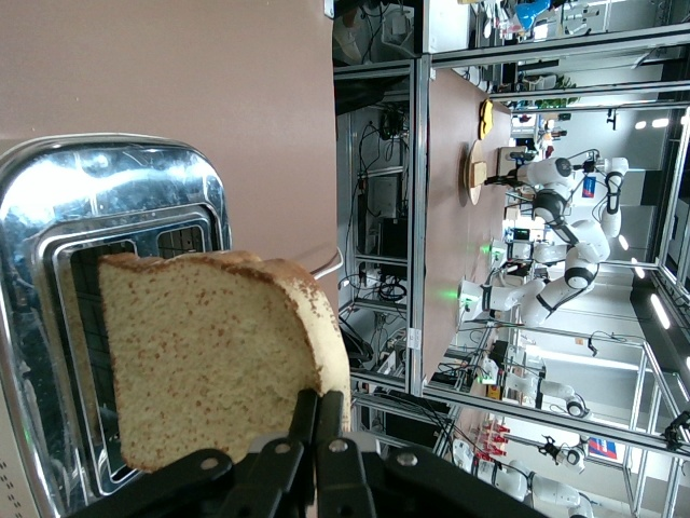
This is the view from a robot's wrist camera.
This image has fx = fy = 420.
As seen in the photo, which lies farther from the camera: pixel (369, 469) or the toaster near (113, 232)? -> toaster near (113, 232)
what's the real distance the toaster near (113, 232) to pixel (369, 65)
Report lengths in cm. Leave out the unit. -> 137.4
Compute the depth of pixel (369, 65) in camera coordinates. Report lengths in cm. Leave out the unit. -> 141.8
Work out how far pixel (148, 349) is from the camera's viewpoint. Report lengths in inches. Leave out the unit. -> 7.5
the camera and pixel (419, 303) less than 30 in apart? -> no
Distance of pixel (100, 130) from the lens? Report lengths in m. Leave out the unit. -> 0.393
